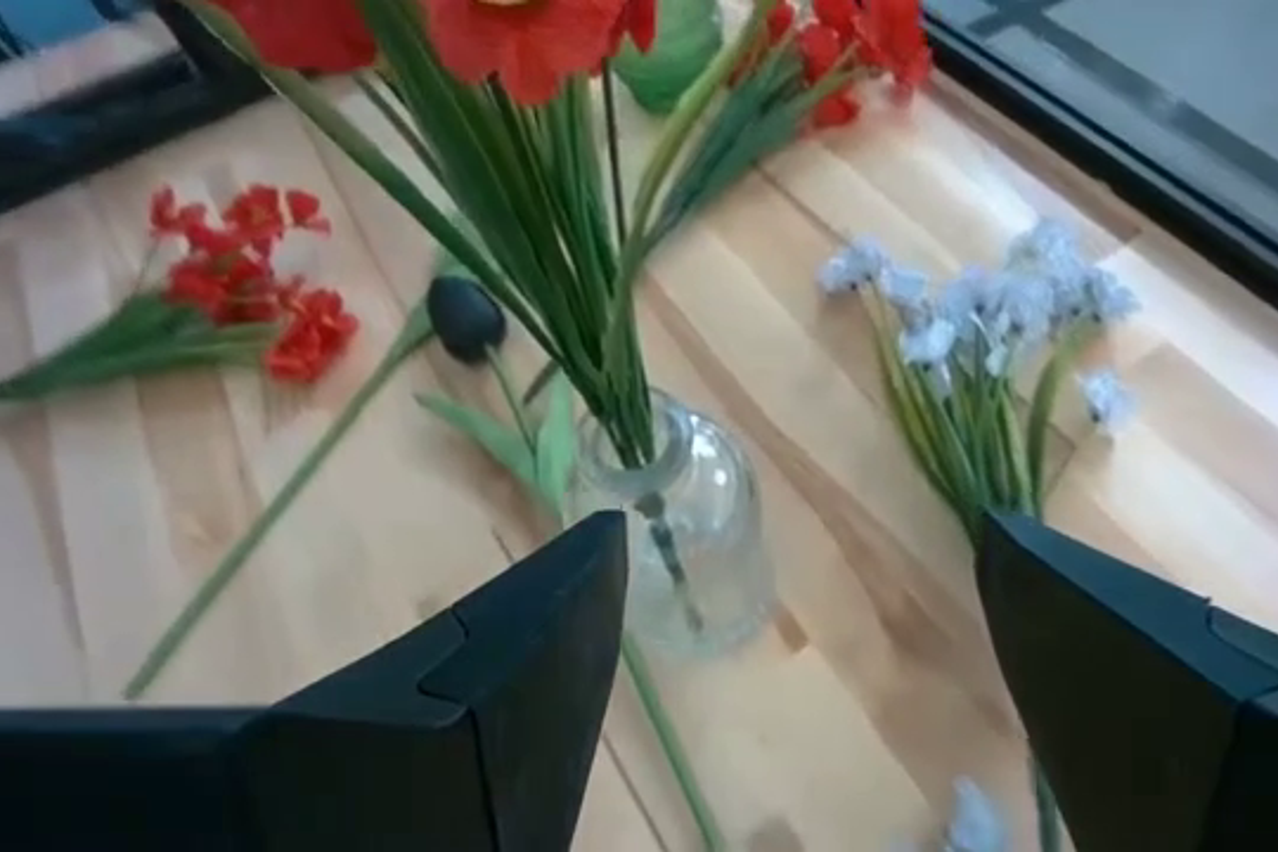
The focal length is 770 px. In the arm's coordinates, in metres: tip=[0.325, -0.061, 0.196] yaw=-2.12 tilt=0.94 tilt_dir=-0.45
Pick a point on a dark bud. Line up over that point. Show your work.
Dark bud: pixel (465, 313)
Going straight down, the gripper lands at: (853, 774)
Offset right in the picture ≈ -0.173 m
Offset up in the picture ≈ 0.205 m
Picture right, in the arm's axes = (cos(yaw), sin(yaw)) = (cos(-2.12), sin(-2.12)) = (-0.522, -0.853)
Picture up, in the arm's axes = (-sin(yaw), cos(yaw)) = (0.853, -0.522)
Move = offset right · picture right + offset up · picture up = -0.173 · (-0.522, -0.853) + 0.205 · (0.853, -0.522) = (0.265, 0.041) m
New position = tip + move = (0.325, -0.061) + (0.265, 0.041) = (0.590, -0.020) m
Length of the move = √(0.265² + 0.041²) = 0.268 m
Lined up to begin with (within 0.02 m)? 0.268 ≥ 0.02, so no
